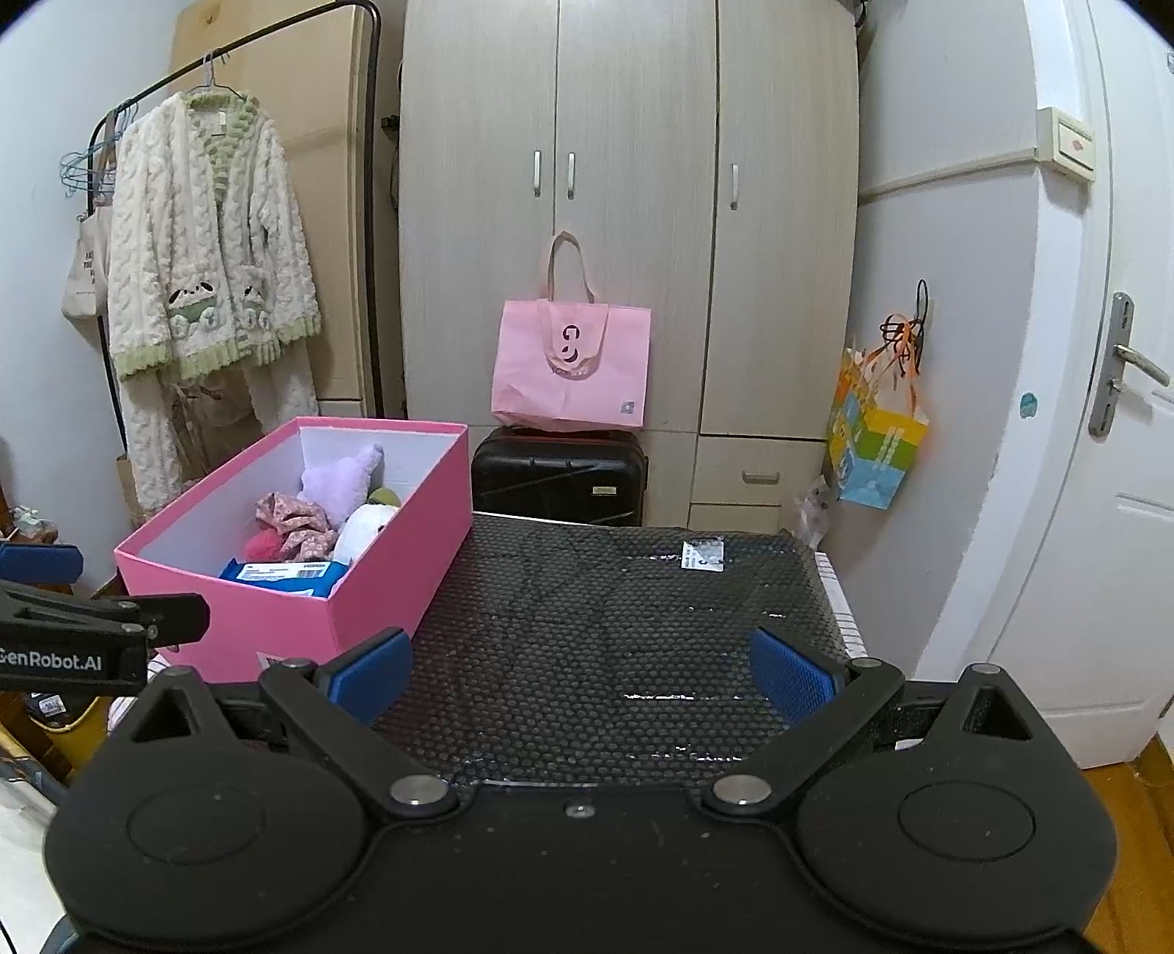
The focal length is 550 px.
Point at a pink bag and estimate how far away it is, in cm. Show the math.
Location: (572, 365)
Edges: (501, 326), (649, 339)
Apparent span = sqrt((649 - 501)**2 + (339 - 326)**2) = 149 px
Actual span ~ 30.8 cm
Depth = focal length * actual span / apparent span = 550 * 30.8 / 149 = 113.7 cm
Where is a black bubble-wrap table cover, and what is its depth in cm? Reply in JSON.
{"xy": [572, 657], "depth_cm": 40.2}
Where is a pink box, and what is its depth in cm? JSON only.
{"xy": [185, 544], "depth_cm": 36.5}
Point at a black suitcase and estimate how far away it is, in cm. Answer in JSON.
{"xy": [593, 475], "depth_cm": 107.8}
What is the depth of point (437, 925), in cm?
3.8
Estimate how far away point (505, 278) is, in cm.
111.4
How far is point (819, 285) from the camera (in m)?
1.097
